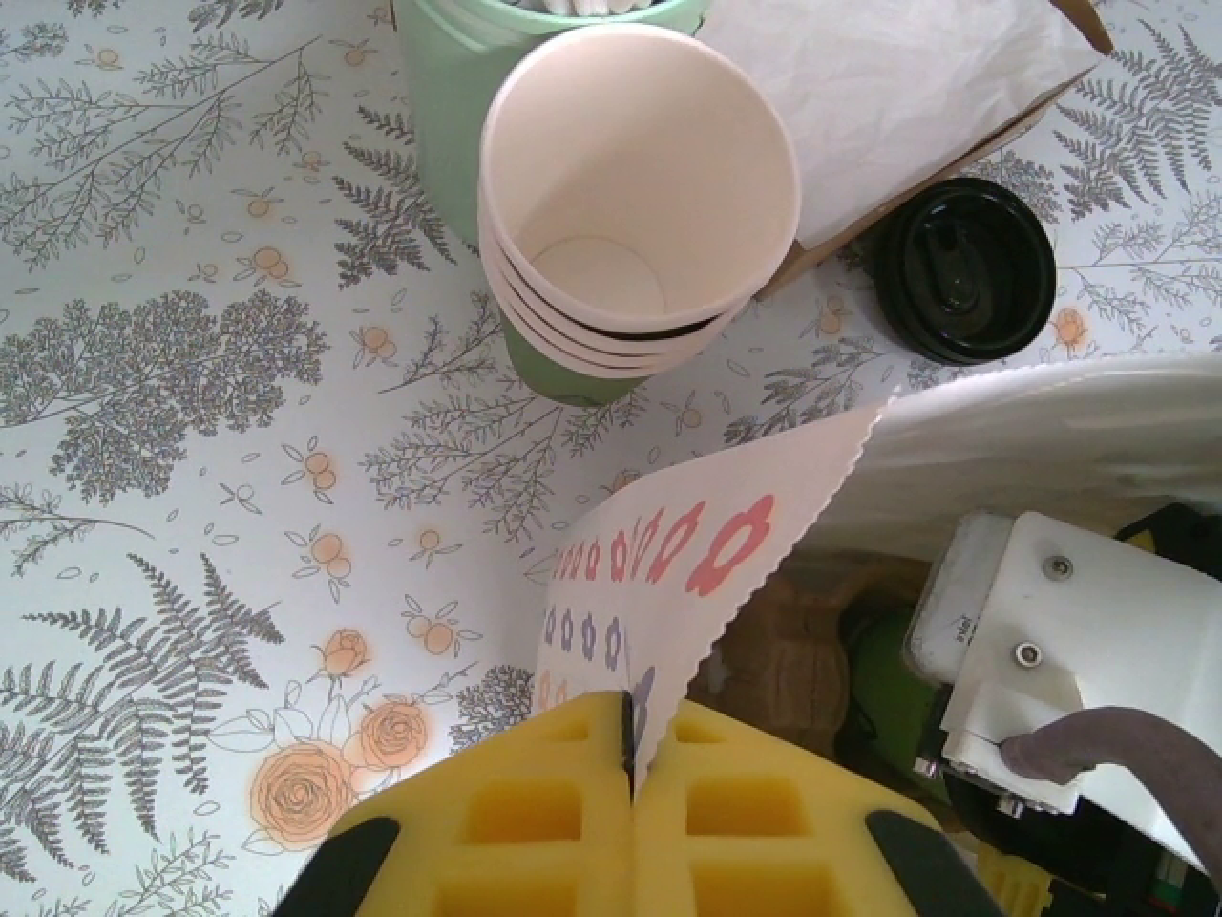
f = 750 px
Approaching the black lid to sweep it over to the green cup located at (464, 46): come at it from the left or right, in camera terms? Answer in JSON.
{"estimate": "right"}
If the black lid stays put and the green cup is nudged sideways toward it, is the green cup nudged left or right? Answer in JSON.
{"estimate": "right"}
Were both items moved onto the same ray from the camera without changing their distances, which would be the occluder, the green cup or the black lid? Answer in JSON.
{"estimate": "the green cup"}
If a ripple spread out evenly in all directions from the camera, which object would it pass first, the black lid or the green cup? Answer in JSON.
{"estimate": "the green cup"}
